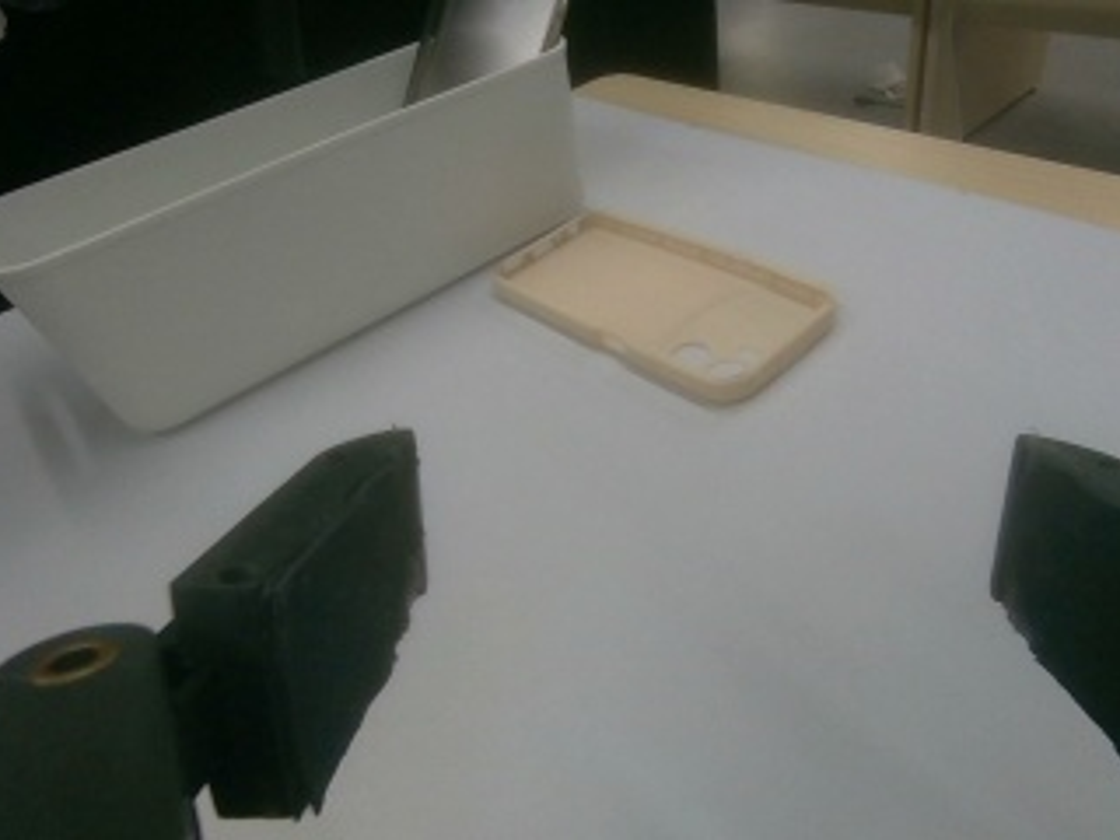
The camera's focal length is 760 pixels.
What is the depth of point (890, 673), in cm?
21.8
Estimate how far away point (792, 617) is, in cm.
23.6
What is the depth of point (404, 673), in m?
0.241
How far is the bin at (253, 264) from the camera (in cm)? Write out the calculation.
Real span ≈ 25.9 cm
Edges: (40, 329), (572, 132)
Span in pixels = sqrt((572 - 40)^2 + (329 - 132)^2) = 567 px
Distance = focal length * real span / span in pixels = 760 * 25.9 / 567 = 34.7 cm
